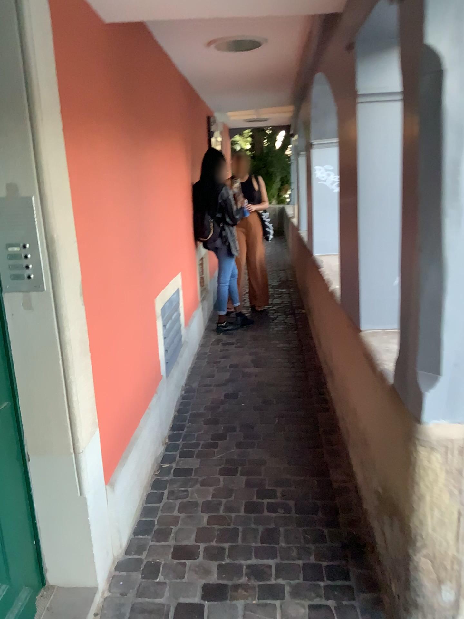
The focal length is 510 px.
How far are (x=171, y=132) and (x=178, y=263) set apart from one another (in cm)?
85

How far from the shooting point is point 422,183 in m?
1.25

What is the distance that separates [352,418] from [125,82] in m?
1.84

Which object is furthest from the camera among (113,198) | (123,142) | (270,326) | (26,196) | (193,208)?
(270,326)

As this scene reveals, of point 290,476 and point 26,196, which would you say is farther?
point 290,476

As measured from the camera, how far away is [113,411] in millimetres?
2002

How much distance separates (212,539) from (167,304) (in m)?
1.44

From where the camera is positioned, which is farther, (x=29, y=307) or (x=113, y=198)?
(x=113, y=198)

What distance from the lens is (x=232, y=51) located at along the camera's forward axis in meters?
3.41

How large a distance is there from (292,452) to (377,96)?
172cm

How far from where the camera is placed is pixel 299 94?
15.1ft

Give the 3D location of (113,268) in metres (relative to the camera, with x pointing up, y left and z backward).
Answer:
(0.13, 0.46, -2.02)

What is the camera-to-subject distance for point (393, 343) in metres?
1.88

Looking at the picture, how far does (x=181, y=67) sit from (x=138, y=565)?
3161 mm

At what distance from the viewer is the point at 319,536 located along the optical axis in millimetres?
2025

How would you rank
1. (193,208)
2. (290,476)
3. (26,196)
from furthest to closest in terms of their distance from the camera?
(193,208) > (290,476) > (26,196)

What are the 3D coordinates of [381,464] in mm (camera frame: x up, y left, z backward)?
(-540, -505, -1717)

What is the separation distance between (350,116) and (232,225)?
2.53m

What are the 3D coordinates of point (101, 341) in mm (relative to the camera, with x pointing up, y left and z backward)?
(-138, 467, -1854)

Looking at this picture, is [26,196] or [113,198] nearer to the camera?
[26,196]

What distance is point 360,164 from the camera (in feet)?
6.91

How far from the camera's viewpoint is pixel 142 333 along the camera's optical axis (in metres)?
2.45

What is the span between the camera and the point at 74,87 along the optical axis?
5.41ft
